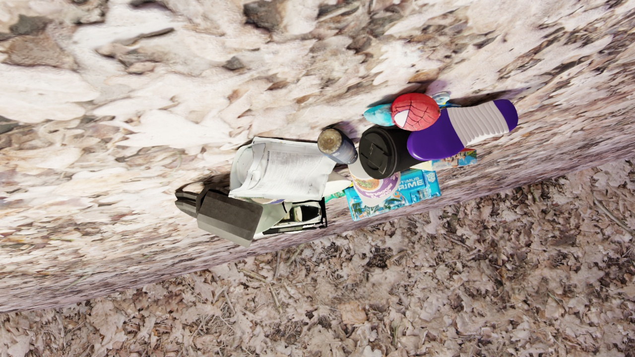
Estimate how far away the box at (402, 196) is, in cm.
122.5
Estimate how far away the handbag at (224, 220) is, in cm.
104.4
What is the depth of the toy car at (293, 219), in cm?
123.8
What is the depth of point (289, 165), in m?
0.902
